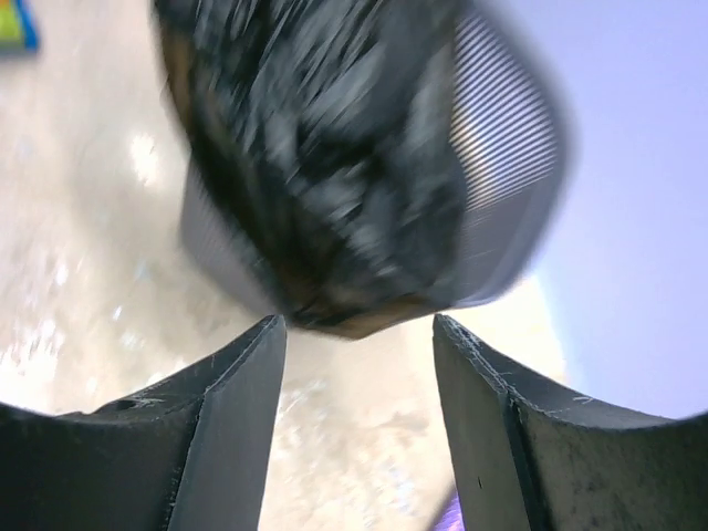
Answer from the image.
the depth at the spot at pixel x=66, y=318?
Around 0.408 m.
What is the distance between the camera and the spot at pixel x=645, y=263?
Its depth is about 0.611 m.
How far is the spot at pixel x=302, y=431 from me, looking through this camera?
0.489 m.
Estimate depth: the spot at pixel x=70, y=94.
It's 0.456 m away.
